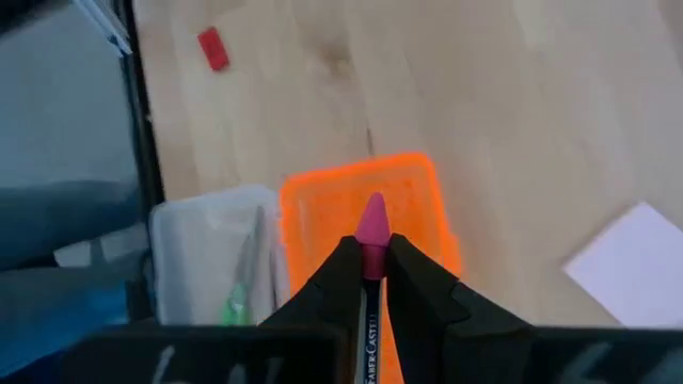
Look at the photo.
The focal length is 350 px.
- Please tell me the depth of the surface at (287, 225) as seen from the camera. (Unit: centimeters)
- 31 centimeters
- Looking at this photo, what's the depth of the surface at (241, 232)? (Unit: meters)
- 0.34 meters
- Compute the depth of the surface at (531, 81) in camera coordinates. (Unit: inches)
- 11 inches
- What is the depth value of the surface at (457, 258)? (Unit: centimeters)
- 29 centimeters
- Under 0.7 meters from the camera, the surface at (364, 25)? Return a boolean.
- true
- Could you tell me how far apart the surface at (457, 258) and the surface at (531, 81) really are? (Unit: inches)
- 6 inches
